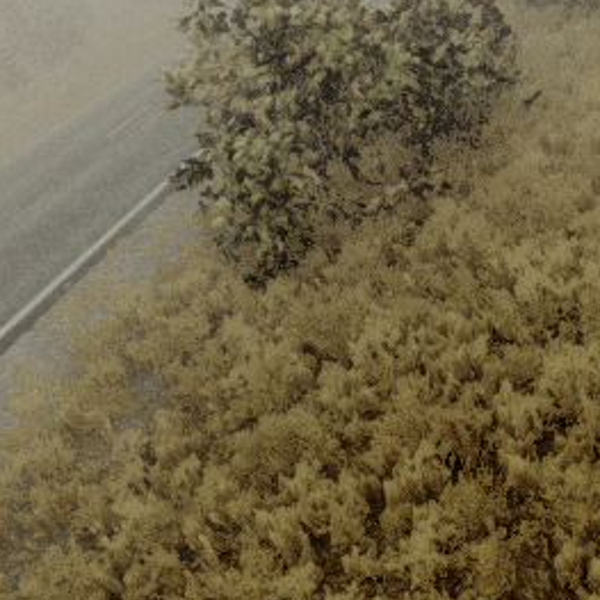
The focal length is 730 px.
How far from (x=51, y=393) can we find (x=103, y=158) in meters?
8.30

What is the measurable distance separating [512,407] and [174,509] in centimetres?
320

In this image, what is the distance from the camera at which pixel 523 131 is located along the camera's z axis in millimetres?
10048

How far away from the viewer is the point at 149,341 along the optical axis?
8.74 metres

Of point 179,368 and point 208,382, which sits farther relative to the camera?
point 179,368

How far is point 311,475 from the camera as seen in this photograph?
6102mm

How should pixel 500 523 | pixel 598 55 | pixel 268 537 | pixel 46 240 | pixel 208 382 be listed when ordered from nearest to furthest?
1. pixel 500 523
2. pixel 268 537
3. pixel 208 382
4. pixel 598 55
5. pixel 46 240

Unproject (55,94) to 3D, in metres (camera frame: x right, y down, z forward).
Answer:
(-7.94, -6.84, 26.04)

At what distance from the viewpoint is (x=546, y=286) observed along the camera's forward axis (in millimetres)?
6739

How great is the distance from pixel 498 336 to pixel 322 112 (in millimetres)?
3967

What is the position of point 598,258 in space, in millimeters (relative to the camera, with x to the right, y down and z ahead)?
(2898, -395, 6720)

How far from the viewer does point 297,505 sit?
5818 mm

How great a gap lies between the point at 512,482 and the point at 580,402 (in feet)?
2.82

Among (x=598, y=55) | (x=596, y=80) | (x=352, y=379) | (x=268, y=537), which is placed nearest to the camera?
(x=268, y=537)

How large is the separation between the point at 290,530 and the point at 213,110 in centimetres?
487

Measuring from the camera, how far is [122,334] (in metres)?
9.59

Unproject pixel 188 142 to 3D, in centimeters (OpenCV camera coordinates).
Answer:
(-216, -318, 1538)

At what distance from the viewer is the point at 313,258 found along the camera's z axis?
30.8ft

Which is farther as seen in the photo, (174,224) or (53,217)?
(53,217)

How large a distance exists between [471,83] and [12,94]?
76.0ft

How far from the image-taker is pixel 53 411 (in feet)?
29.1

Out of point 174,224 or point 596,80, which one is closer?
point 596,80

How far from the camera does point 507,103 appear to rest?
10548 millimetres
